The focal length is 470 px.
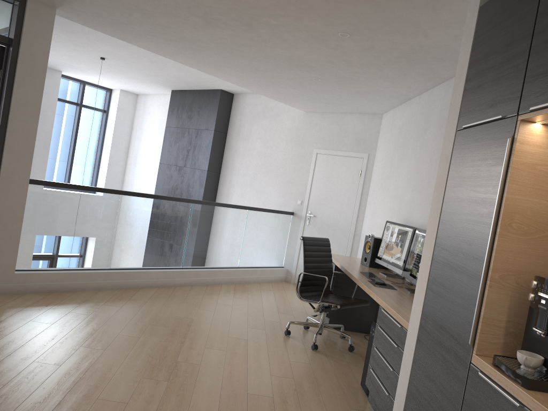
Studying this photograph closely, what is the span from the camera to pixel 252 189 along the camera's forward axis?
8182mm

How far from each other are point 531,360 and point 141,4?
3677 mm

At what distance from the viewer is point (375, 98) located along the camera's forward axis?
226 inches

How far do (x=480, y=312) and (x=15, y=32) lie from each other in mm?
4329

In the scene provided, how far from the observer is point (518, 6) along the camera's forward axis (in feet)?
7.21

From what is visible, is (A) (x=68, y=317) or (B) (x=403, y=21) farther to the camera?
(A) (x=68, y=317)

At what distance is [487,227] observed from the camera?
2.13 metres

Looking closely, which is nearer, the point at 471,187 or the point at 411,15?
the point at 471,187

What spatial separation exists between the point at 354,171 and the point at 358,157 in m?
0.22

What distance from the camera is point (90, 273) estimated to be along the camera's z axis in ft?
16.6

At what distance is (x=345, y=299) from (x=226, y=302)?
1.58 meters

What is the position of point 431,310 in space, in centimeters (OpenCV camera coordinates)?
(85, 57, 256)

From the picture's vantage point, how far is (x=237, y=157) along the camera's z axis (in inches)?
335

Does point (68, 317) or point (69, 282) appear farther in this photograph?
point (69, 282)

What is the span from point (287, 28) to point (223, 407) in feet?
9.37

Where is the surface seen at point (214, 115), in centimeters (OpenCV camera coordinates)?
(-107, -162, 853)

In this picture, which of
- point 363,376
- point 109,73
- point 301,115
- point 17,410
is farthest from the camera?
point 109,73

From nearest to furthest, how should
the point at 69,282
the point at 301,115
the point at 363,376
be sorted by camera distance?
the point at 363,376, the point at 69,282, the point at 301,115

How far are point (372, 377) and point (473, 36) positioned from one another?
2.29 metres

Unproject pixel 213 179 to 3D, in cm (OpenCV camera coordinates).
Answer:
(-111, -47, 865)

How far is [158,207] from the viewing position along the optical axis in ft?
18.6

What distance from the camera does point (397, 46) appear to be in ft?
12.5

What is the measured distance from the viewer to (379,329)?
133 inches
